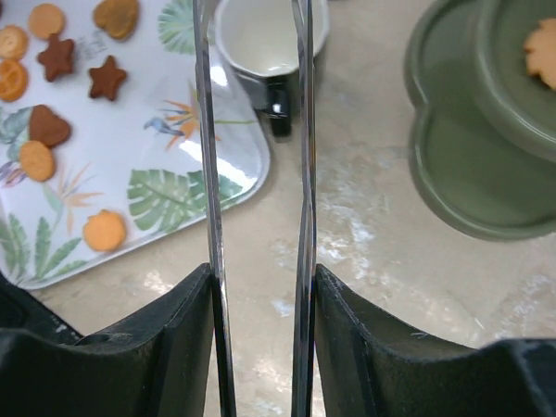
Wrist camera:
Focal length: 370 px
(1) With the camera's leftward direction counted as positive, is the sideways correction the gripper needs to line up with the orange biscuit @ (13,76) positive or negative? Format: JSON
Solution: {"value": "positive"}
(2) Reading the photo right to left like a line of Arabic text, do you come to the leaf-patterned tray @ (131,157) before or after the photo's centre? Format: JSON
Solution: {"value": "after"}
